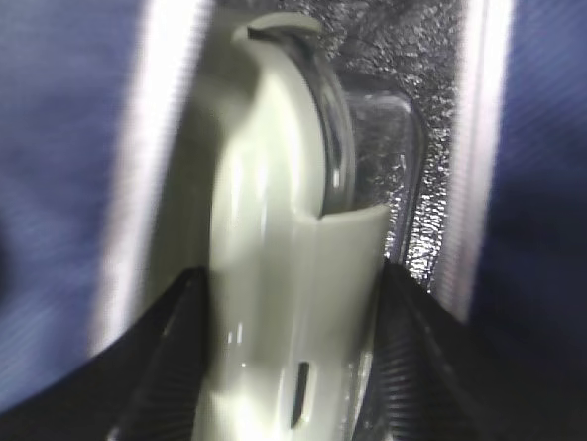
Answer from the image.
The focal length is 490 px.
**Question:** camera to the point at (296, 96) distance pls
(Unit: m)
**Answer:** About 0.087 meters.

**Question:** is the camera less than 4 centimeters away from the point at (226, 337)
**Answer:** No.

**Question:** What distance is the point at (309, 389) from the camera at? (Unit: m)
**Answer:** About 0.101 meters.

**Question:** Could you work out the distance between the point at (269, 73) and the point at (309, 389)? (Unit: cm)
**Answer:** About 6.3 centimeters.

